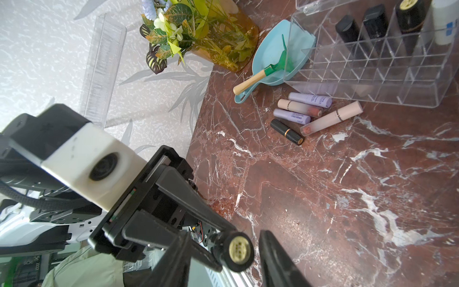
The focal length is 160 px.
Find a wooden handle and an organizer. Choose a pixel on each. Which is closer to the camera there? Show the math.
Wooden handle: pixel (260, 75), depth: about 38.8 cm
Organizer: pixel (368, 70), depth: about 24.6 cm
Compare the depths: 24.6 < 38.8
Answer: organizer
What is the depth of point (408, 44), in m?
0.205
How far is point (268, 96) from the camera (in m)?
0.405
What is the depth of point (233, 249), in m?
0.089
